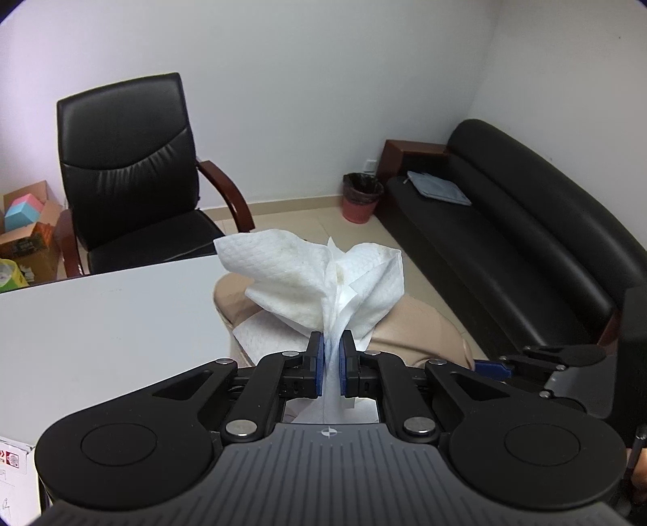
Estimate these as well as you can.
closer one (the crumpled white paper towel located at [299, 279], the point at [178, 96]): crumpled white paper towel located at [299, 279]
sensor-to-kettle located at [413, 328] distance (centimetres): 18
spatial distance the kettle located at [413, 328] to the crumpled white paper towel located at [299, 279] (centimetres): 8
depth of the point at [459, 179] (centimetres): 180
